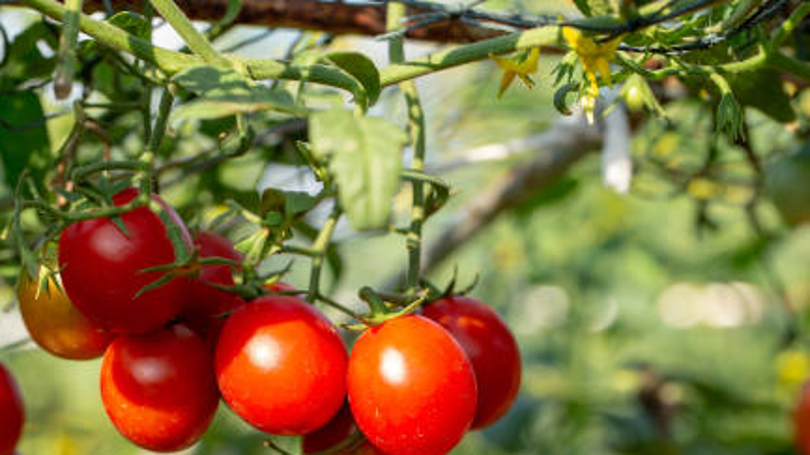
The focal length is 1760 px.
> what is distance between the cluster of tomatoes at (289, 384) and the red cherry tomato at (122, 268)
approx. 44 mm
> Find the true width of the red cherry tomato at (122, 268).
approx. 29 mm
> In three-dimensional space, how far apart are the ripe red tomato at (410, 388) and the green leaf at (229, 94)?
approx. 75 mm
